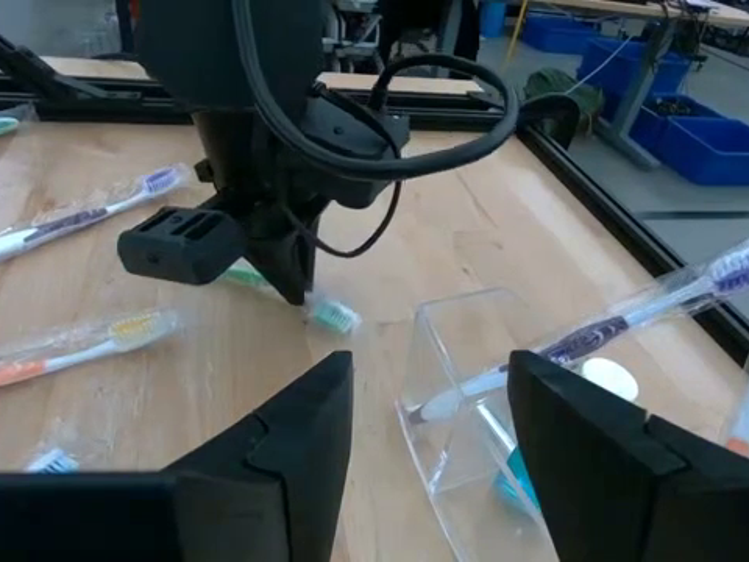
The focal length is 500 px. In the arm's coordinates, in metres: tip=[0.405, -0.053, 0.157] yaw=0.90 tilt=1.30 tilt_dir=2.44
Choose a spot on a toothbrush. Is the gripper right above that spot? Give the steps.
Toothbrush: at (134, 333)
Spot straight below the gripper: below the picture
Error right in the picture ≈ -0.139 m
Error up in the picture ≈ 0.137 m
Picture right, in the arm's axes = (cos(yaw), sin(yaw)) = (cos(0.90), sin(0.90)) = (0.622, 0.783)
Picture up, in the arm's axes = (-sin(yaw), cos(yaw)) = (-0.783, 0.622)
Move = error right × picture right + error up × picture up = -0.139 × (0.622, 0.783) + 0.137 × (-0.783, 0.622) = (-0.194, -0.024) m
Goal = tip + move = (0.405, -0.053) + (-0.194, -0.024) = (0.211, -0.077) m
Length of the move = √((-0.194)² + (-0.024)²) = 0.195 m
Lined up (within 0.02 m)? 0.195 ≥ 0.02, so no
